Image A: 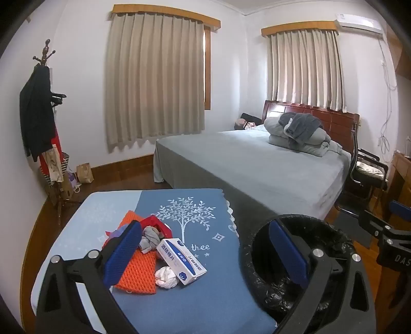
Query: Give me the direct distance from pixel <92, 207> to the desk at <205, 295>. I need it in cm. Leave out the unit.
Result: 51.5
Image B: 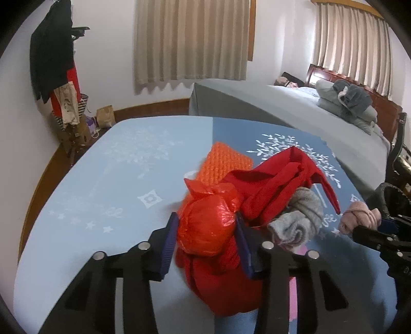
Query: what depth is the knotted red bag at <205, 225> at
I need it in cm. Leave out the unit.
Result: 10.4
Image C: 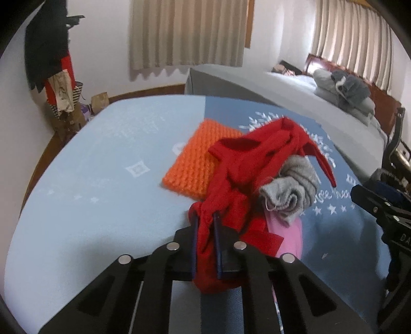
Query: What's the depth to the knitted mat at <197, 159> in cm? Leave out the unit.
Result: 17.6
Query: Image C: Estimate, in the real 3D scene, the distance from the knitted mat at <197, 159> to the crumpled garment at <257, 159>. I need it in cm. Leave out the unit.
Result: 6.8
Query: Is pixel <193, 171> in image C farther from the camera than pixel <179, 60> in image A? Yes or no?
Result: No
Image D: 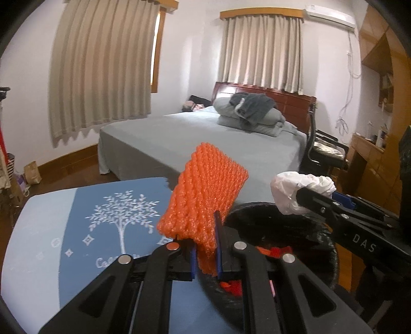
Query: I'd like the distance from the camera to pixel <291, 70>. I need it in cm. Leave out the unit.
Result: 170.1
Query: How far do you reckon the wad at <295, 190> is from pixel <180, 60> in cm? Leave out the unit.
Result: 310.0
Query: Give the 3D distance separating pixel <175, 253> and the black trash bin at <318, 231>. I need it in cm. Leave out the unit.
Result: 41.2
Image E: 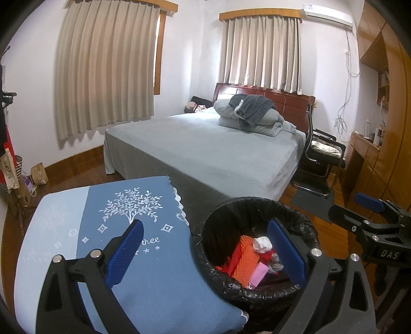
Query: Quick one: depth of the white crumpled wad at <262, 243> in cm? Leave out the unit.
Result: 41.1
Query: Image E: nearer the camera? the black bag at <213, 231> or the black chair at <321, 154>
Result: black bag
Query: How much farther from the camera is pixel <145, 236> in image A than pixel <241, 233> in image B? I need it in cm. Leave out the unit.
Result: 23.2
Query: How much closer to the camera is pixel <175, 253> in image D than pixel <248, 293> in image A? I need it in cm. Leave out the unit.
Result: 17.4
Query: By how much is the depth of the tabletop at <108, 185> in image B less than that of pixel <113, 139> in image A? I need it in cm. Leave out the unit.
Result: 164.4
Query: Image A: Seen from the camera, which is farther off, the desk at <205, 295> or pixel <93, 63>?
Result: pixel <93, 63>
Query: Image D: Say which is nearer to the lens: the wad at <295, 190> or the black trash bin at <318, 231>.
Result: wad
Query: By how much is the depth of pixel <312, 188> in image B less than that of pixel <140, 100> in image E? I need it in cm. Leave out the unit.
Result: 183.1
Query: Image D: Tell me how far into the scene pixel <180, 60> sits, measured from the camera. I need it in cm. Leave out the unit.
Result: 231.7
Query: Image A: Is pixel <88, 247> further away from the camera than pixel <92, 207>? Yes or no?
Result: No
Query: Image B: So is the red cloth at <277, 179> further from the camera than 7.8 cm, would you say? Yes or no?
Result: Yes
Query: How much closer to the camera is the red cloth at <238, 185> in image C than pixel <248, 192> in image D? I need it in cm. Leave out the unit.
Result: 45.8
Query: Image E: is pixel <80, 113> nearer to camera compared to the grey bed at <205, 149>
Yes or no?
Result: No
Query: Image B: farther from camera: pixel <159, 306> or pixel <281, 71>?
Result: pixel <281, 71>
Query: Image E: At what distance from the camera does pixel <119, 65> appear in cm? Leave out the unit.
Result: 151.8
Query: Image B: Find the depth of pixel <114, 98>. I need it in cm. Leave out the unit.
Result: 152.7
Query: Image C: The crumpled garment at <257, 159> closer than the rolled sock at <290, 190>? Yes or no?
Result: No
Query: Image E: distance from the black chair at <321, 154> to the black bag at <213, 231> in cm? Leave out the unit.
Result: 146.9
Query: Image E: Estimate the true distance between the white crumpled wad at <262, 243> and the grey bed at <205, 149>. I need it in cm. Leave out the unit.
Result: 72.8
